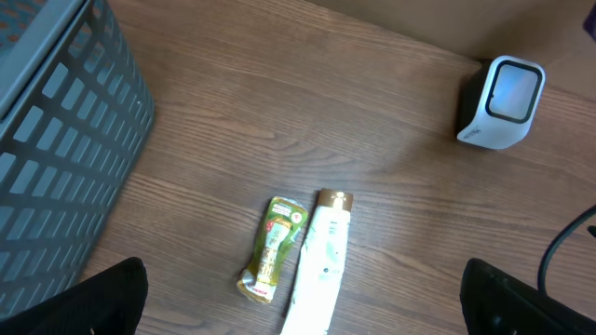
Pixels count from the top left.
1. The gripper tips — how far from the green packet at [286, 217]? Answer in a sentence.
From the fingertips, the distance to the green packet at [286, 217] comes to 30.6cm.
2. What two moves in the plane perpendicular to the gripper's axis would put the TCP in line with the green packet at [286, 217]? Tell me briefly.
Move 1.7cm to the left and 16.1cm down.
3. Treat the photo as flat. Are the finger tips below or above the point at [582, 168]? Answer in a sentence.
In the photo, the finger tips are below the point at [582, 168].
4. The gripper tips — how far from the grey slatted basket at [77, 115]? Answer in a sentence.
From the fingertips, the distance to the grey slatted basket at [77, 115] comes to 26.1cm.
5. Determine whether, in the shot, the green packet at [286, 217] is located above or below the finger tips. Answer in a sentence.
In the shot, the green packet at [286, 217] is above the finger tips.
